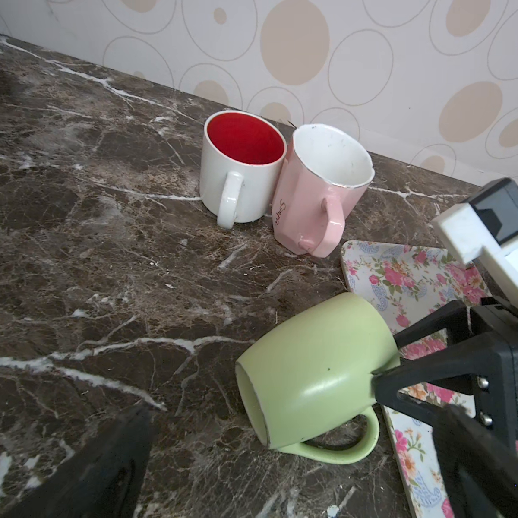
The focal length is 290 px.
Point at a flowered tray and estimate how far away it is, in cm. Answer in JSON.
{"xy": [408, 279], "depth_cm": 36.6}
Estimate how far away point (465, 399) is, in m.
0.29
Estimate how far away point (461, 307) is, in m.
0.22
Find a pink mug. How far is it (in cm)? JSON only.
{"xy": [327, 164], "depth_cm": 31.1}
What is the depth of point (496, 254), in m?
0.17
